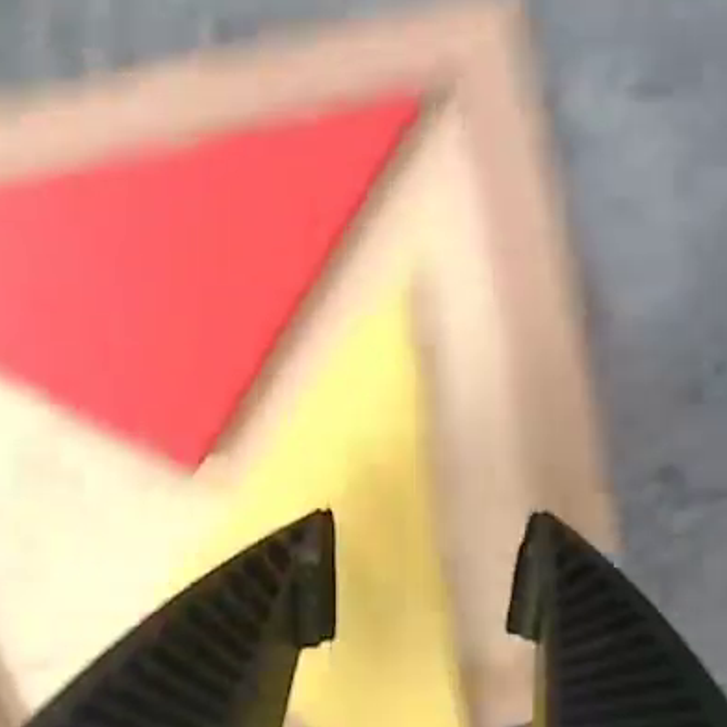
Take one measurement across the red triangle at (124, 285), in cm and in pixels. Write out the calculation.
True size: about 4.3 cm
Edges: (97, 166), (162, 452)
Size in pixels = sqrt((162 - 97)^2 + (452 - 166)^2) = 293 px
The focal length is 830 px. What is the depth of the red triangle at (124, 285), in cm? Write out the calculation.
Depth = focal length * true size / size in pixels = 830 * 4.3 / 293 = 12.2 cm
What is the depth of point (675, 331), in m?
0.141
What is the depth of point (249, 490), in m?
0.138
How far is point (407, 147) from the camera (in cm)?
12.4
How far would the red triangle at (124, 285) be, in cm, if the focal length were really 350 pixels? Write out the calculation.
Depth = focal length * true size / size in pixels = 350 * 4.3 / 293 = 5.1 cm
